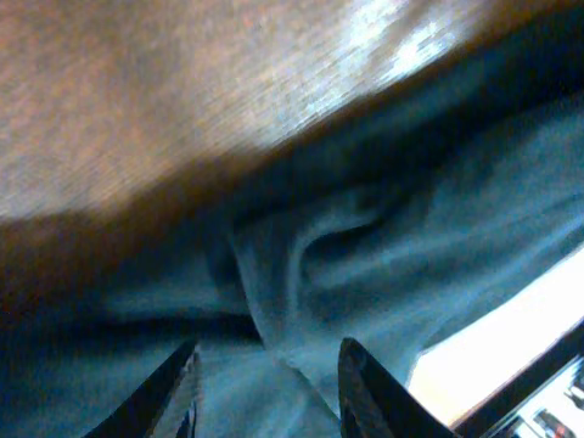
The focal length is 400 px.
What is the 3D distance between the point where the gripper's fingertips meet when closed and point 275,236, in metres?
0.046

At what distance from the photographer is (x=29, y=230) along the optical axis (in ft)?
0.313

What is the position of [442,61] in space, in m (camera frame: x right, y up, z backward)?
(0.051, 0.054, -0.136)

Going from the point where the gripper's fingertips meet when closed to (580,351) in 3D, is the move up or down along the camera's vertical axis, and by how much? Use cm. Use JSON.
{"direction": "down", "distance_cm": 9.8}

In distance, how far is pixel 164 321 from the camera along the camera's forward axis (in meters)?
0.131

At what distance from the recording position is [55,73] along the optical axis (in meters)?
0.082

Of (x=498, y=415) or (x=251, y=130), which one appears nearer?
(x=251, y=130)

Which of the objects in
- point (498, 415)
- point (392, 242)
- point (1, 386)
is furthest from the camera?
point (498, 415)

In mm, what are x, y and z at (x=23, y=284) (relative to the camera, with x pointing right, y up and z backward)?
(-72, -17, -101)

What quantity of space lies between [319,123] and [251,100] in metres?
0.025

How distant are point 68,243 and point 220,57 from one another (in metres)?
0.063

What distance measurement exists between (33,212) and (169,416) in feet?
0.204

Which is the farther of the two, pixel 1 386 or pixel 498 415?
pixel 498 415

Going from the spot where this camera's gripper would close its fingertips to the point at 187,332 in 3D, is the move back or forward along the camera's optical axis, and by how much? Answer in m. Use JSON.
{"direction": "forward", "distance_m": 0.040}

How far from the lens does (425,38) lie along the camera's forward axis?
0.128m

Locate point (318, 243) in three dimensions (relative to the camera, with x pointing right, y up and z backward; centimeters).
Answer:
(0.9, -0.9, -14.6)

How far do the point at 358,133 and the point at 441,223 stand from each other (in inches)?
2.21

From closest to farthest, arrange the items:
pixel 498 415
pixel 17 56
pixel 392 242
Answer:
pixel 17 56 → pixel 392 242 → pixel 498 415

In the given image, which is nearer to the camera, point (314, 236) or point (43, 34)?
point (43, 34)

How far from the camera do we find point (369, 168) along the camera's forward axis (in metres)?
0.143

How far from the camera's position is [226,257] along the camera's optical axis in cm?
13.0

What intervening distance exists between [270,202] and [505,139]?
99 millimetres

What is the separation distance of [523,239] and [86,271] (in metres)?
0.198

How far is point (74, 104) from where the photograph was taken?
0.087 meters

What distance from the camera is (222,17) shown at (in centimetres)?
9.4

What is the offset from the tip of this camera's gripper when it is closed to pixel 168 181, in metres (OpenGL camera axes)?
(-0.029, 0.044, -0.013)

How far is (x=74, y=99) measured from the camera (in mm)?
86
